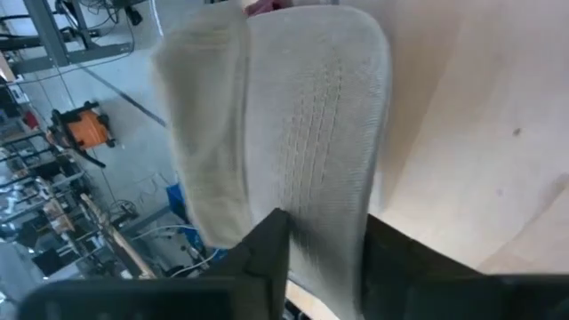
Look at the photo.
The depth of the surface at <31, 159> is 3.64 m.
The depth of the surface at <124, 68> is 2.42 m.
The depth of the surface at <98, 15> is 2.14 m.
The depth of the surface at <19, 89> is 3.67 m.
